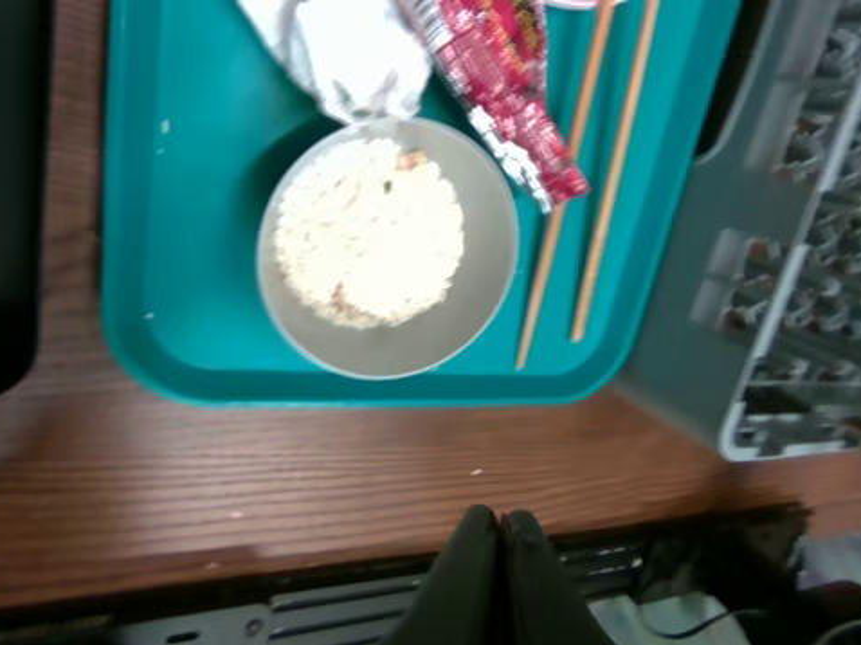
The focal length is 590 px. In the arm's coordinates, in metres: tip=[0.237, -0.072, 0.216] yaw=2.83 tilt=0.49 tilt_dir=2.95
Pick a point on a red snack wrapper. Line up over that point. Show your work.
Red snack wrapper: pixel (485, 35)
Where the gripper would land: (284, 235)
Offset right in the image ≈ 0.094 m
Offset up in the image ≈ 0.087 m
Image right, in the arm's axes = (cos(yaw), sin(yaw)) = (cos(2.83), sin(2.83)) = (-0.952, 0.307)
Image up, in the arm's axes = (-sin(yaw), cos(yaw)) = (-0.307, -0.952)
Move = offset right * image right + offset up * image up = 0.094 * (-0.952, 0.307) + 0.087 * (-0.307, -0.952) = (-0.116, -0.054) m
Target = tip + move = (0.237, -0.072) + (-0.116, -0.054) = (0.121, -0.126) m
Distance to move = sqrt((-0.116)^2 + (-0.054)^2) = 0.128 m
Lined up already (within 0.02 m)? 0.128 >= 0.02, so no
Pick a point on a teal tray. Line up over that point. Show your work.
Teal tray: pixel (213, 123)
Where the gripper would land: (284, 235)
Offset right in the image ≈ -0.021 m
Offset up in the image ≈ 0.050 m
Image right, in the arm's axes = (cos(yaw), sin(yaw)) = (cos(2.83), sin(2.83)) = (-0.952, 0.307)
Image up, in the arm's axes = (-sin(yaw), cos(yaw)) = (-0.307, -0.952)
Move = offset right * image right + offset up * image up = -0.021 * (-0.952, 0.307) + 0.050 * (-0.307, -0.952) = (0.005, -0.054) m
Target = tip + move = (0.237, -0.072) + (0.005, -0.054) = (0.242, -0.126) m
Distance to move = sqrt(0.005^2 + (-0.054)^2) = 0.054 m
Lined up already (within 0.02 m)? 0.054 >= 0.02, so no
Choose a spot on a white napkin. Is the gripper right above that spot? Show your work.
White napkin: pixel (344, 45)
Where the gripper would land: (284, 235)
Offset right in the image ≈ 0.032 m
Offset up in the image ≈ 0.081 m
Image right, in the arm's axes = (cos(yaw), sin(yaw)) = (cos(2.83), sin(2.83)) = (-0.952, 0.307)
Image up, in the arm's axes = (-sin(yaw), cos(yaw)) = (-0.307, -0.952)
Move = offset right * image right + offset up * image up = 0.032 * (-0.952, 0.307) + 0.081 * (-0.307, -0.952) = (-0.055, -0.067) m
Target = tip + move = (0.237, -0.072) + (-0.055, -0.067) = (0.182, -0.139) m
Distance to move = sqrt((-0.055)^2 + (-0.067)^2) = 0.087 m
Lined up (within 0.02 m)? 0.087 >= 0.02, so no
